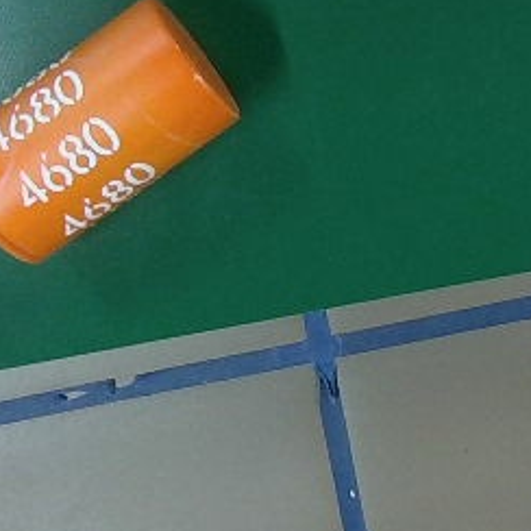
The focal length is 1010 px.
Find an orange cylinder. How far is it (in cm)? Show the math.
Position in the image: (136, 99)
Edge pixels: (42, 74), (132, 197)
Size in pixels = sqrt((132 - 42)^2 + (197 - 74)^2) = 152 px
Physical size: about 4.6 cm
Distance from the camera = focal length * physical size / size in pixels = 1010 * 4.6 / 152 = 30.6 cm
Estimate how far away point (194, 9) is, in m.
0.327
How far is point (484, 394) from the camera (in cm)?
43.5
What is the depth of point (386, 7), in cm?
33.0
